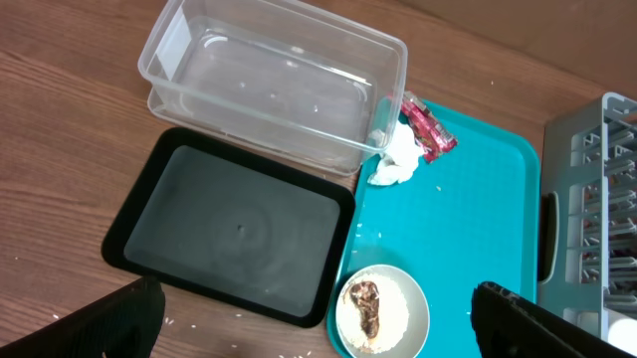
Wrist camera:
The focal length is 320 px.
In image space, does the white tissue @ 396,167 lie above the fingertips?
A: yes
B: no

A

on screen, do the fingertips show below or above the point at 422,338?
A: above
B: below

A

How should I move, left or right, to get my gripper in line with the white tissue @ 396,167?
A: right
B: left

A

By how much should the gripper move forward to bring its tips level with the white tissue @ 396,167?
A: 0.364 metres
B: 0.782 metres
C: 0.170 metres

A

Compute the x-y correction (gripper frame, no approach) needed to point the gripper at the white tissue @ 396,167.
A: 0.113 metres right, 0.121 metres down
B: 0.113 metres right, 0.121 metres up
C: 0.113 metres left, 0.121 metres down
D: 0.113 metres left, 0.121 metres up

A

